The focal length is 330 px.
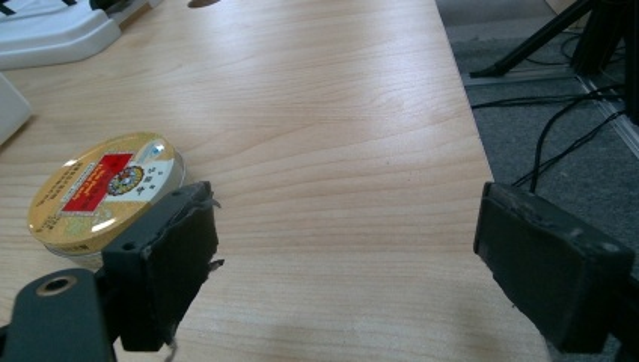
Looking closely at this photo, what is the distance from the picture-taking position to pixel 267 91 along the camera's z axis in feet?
0.74

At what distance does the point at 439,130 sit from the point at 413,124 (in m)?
0.01

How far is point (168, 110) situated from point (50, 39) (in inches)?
7.89

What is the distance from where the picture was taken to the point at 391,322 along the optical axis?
0.366 ft

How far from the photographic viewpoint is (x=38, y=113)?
0.27m

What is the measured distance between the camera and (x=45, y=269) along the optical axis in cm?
15.6

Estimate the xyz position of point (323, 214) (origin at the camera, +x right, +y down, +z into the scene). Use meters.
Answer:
(0.002, 0.015, 0.148)

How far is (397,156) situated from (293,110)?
0.250 ft

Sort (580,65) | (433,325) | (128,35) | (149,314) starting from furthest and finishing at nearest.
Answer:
(580,65), (128,35), (433,325), (149,314)

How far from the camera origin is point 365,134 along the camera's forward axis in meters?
0.18

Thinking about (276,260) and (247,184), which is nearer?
(276,260)

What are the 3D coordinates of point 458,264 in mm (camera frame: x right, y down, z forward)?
(52, 31, 121)

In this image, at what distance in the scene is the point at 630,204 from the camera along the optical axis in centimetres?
74.5

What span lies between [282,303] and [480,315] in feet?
0.23

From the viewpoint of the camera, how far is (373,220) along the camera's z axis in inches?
5.53

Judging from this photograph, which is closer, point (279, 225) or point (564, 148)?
point (279, 225)

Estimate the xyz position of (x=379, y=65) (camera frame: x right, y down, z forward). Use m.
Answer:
(0.041, -0.079, 0.224)

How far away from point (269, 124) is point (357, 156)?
6.4 cm

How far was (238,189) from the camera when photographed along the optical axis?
0.17 m

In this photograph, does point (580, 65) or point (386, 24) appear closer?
point (386, 24)

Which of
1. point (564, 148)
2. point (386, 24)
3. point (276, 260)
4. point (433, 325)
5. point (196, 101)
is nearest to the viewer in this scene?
point (433, 325)

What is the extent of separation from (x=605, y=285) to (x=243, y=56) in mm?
271

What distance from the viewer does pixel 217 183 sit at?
0.570 ft
